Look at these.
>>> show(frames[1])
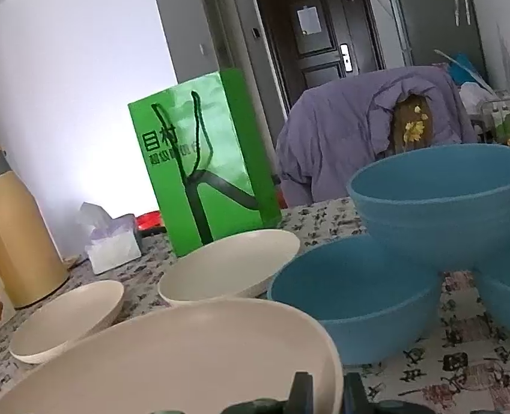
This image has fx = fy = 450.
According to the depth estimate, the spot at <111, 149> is 346 cm from the camera.
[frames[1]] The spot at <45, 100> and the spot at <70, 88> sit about 31 cm from each other.
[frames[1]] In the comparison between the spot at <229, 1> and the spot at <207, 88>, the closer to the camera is the spot at <207, 88>.
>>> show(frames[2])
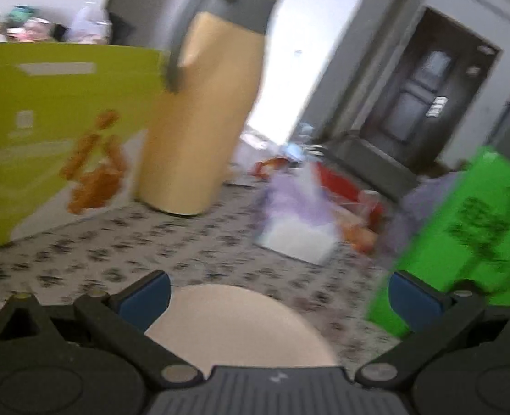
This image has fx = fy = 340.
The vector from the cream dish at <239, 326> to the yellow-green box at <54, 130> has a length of 28 cm.
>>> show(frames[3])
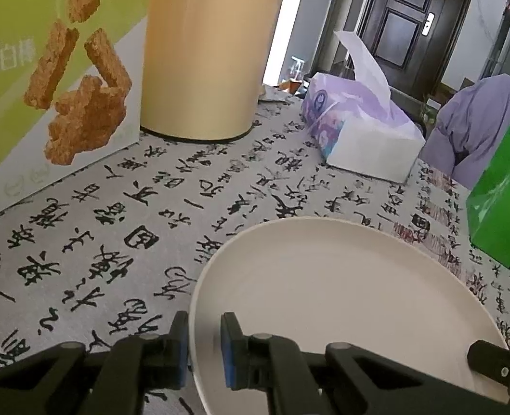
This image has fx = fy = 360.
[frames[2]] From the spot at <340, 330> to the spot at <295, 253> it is 14 cm.
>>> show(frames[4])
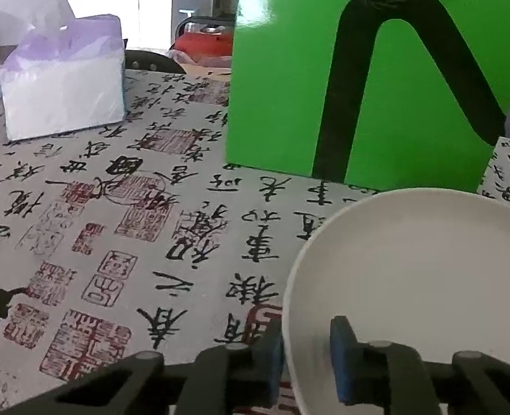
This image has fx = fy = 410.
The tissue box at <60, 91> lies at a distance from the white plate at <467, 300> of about 32 cm.
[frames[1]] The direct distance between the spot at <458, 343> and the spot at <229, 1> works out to 464 cm.
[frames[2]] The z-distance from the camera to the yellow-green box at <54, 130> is 28 cm.
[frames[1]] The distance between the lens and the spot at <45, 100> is 348 cm.
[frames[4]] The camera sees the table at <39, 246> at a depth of 22 cm.
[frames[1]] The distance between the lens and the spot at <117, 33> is 310 cm.
